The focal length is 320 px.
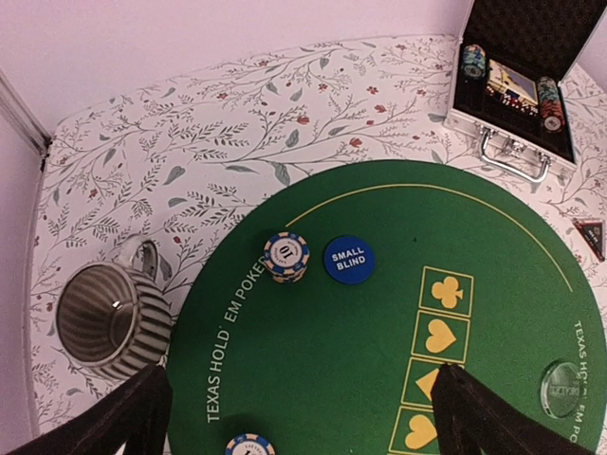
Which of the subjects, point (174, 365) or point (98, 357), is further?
point (174, 365)

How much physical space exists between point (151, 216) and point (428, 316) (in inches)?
12.12

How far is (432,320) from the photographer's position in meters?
0.276

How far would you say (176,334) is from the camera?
27.6 centimetres

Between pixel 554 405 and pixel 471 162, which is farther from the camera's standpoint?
pixel 471 162

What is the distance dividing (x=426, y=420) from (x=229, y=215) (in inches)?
10.97

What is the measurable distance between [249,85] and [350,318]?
0.343 metres

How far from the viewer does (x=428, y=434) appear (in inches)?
8.94

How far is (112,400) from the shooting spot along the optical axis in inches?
2.61

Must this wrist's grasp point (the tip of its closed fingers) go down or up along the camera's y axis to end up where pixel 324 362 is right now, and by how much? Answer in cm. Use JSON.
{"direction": "down", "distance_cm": 6.9}

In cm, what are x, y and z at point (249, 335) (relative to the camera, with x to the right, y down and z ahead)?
(-4.5, 10.0, 27.6)

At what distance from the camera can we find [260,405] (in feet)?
0.809

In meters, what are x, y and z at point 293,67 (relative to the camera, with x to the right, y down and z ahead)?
(-0.011, -0.235, 0.451)

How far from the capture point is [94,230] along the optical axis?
331 millimetres

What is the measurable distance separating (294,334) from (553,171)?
41.1 centimetres

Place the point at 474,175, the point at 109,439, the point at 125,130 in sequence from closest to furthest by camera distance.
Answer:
the point at 109,439 < the point at 474,175 < the point at 125,130

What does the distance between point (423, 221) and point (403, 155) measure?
89 millimetres

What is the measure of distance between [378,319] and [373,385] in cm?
6.0

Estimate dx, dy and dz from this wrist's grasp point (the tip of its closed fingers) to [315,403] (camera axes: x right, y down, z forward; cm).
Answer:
(1.2, 10.2, 15.3)

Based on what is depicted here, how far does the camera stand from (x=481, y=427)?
0.203 feet

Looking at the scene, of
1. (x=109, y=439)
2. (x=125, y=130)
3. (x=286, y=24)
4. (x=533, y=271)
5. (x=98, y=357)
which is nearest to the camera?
(x=109, y=439)

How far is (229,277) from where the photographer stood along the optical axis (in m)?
0.301

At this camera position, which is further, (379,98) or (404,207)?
(379,98)

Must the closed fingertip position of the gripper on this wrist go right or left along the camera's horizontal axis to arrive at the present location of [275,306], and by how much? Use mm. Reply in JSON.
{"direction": "left", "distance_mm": 23}

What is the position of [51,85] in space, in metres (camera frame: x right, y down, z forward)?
(-0.392, -0.217, 0.373)

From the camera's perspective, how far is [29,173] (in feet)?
1.315

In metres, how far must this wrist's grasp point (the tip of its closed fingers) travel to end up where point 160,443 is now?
0.051
